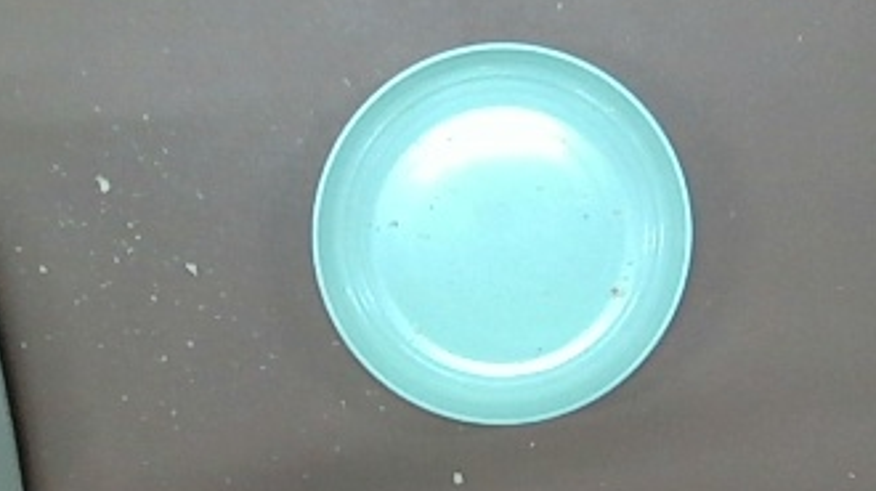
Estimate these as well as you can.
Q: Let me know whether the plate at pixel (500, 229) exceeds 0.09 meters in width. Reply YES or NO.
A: YES
